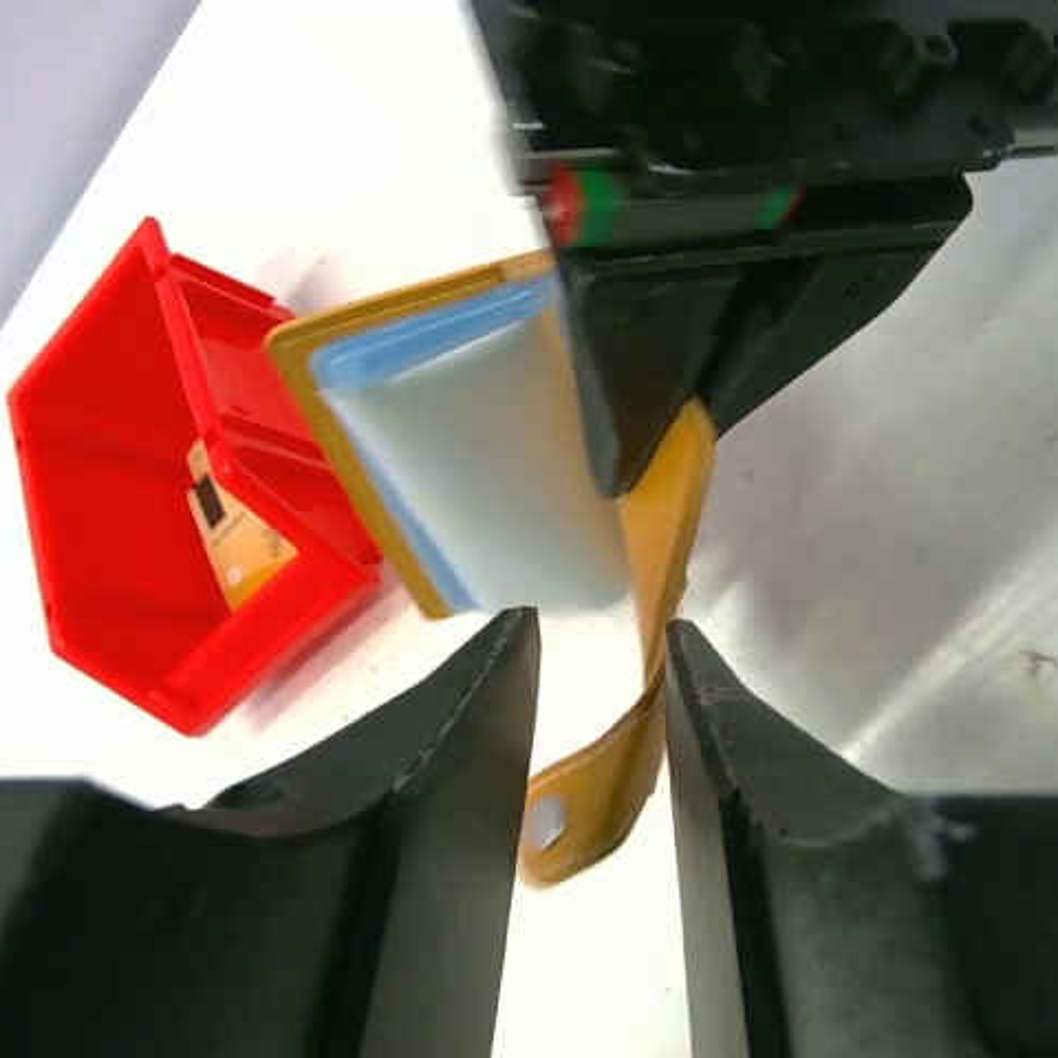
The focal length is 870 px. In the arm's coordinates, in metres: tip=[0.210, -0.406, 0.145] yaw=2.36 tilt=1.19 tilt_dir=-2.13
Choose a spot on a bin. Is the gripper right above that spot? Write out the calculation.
Bin: at (124, 441)
Going straight down, the gripper lands at: (820, 689)
Error right in the image ≈ -0.326 m
Error up in the image ≈ 0.124 m
Image right, in the arm's axes = (cos(yaw), sin(yaw)) = (cos(2.36), sin(2.36)) = (-0.710, 0.704)
Image up, in the arm's axes = (-sin(yaw), cos(yaw)) = (-0.704, -0.710)
Move = error right × image right + error up × image up = -0.326 × (-0.710, 0.704) + 0.124 × (-0.704, -0.710) = (0.144, -0.318) m
Target = tip + move = (0.210, -0.406) + (0.144, -0.318) = (0.354, -0.724) m
Length of the move = √(0.144² + (-0.318)²) = 0.349 m
Lined up (within 0.02 m)? 0.349 ≥ 0.02, so no
